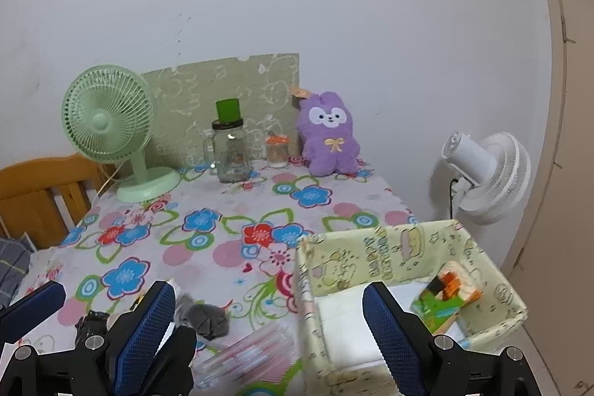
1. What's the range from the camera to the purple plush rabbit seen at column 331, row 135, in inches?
It's roughly 23.9 in from the lens.
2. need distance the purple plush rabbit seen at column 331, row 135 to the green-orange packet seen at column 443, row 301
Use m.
Just about 0.463 m.
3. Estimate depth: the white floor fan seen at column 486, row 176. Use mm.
It's about 585 mm away.
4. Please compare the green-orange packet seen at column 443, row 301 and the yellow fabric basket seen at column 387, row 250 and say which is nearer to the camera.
The green-orange packet, by the look of it.
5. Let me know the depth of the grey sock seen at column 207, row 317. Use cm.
Close to 26.5 cm.
